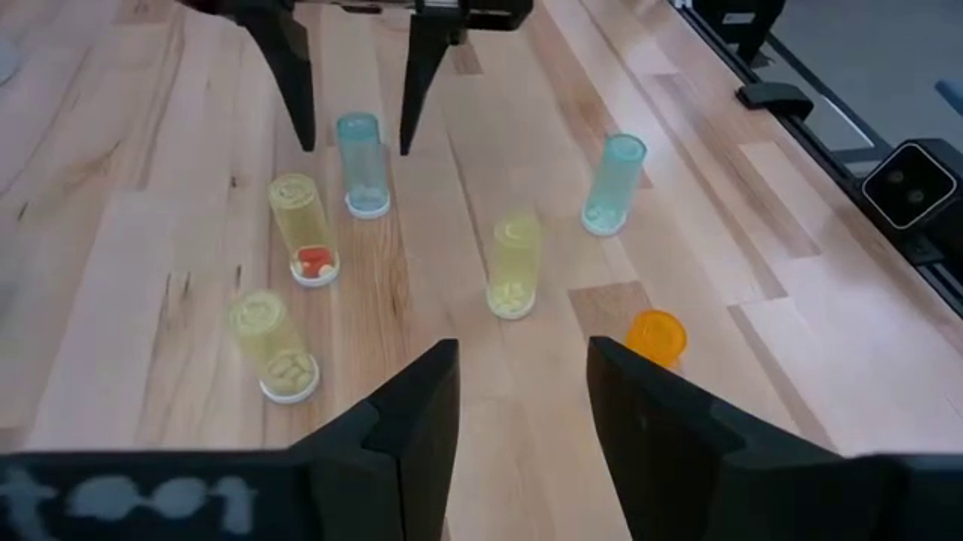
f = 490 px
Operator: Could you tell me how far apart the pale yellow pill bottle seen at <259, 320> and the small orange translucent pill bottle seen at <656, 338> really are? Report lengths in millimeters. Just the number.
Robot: 156
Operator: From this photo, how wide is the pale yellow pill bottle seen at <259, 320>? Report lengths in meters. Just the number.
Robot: 0.020
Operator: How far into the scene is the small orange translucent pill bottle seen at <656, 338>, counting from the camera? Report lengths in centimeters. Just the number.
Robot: 19.5
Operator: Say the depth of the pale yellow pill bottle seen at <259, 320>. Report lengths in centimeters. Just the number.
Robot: 18.7
